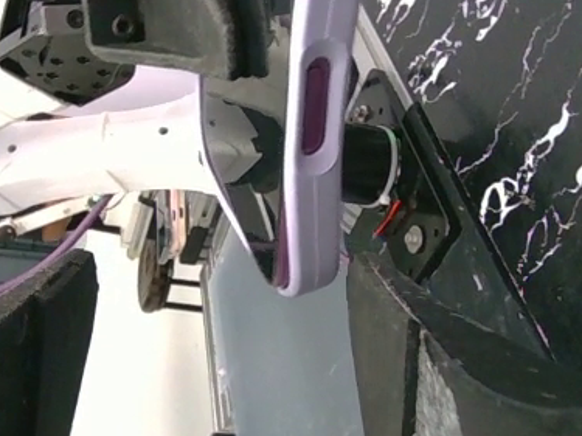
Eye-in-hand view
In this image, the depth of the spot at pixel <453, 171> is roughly 0.458 m.
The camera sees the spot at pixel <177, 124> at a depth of 0.462 m.
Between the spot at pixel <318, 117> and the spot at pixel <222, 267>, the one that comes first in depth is the spot at pixel <318, 117>.
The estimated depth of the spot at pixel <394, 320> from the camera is 0.104 m.
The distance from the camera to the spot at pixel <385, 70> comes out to 0.571 m.
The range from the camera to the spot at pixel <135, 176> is 0.474 m.
